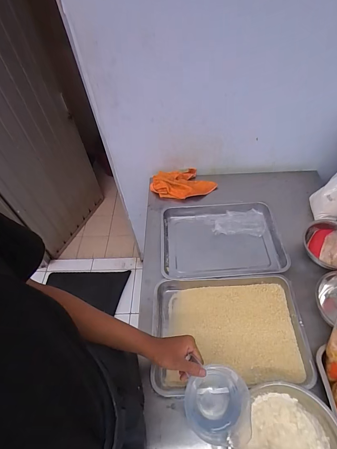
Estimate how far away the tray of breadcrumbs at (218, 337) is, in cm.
69.9
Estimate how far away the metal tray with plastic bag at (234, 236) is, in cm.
88.1
